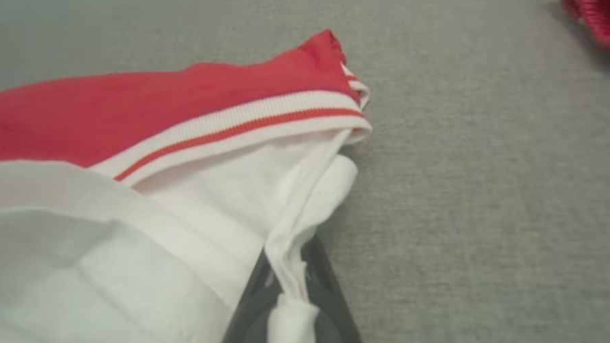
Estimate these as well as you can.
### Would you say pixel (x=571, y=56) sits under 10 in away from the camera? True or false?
True

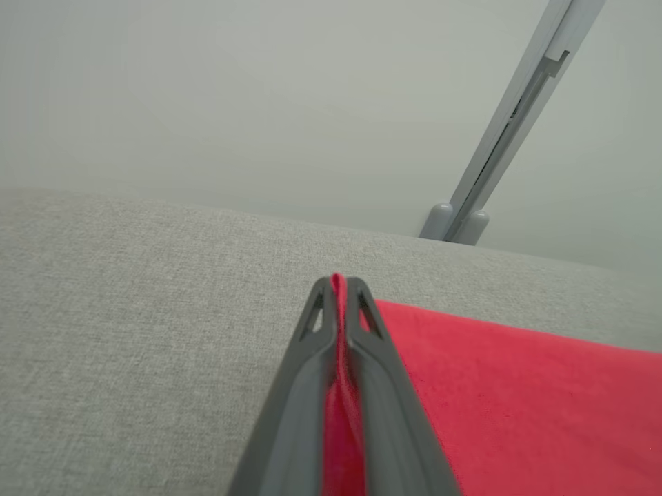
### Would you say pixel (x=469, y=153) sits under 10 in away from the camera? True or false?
False

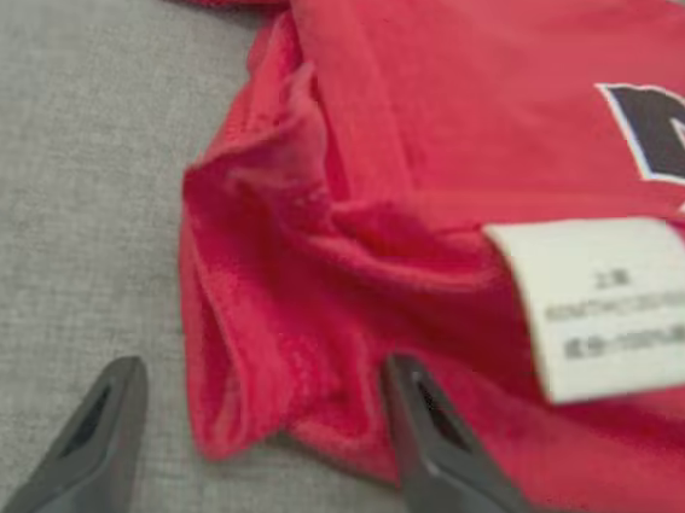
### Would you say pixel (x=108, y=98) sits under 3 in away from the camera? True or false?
False

